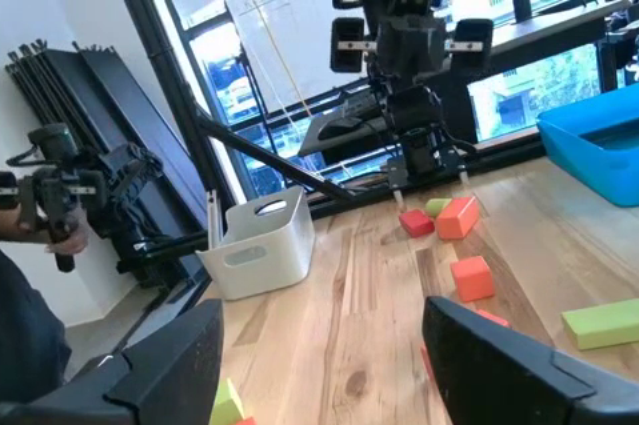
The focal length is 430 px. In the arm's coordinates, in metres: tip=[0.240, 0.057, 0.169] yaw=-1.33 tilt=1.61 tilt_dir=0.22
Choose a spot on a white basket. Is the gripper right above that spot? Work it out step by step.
White basket: at (259, 244)
Spot straight below the gripper: below the picture
Offset right in the picture ≈ -0.085 m
Offset up in the picture ≈ 0.417 m
Picture right, in the arm's axes = (cos(yaw), sin(yaw)) = (cos(-1.33), sin(-1.33)) = (0.238, -0.971)
Picture up, in the arm's axes = (-sin(yaw), cos(yaw)) = (0.971, 0.238)
Move = offset right × picture right + offset up × picture up = -0.085 × (0.238, -0.971) + 0.417 × (0.971, 0.238) = (0.385, 0.182) m
Goal = tip + move = (0.240, 0.057) + (0.385, 0.182) = (0.625, 0.239) m
Distance to move = √(0.385² + 0.182²) = 0.426 m
Lined up (within 0.02 m)? 0.426 ≥ 0.02, so no
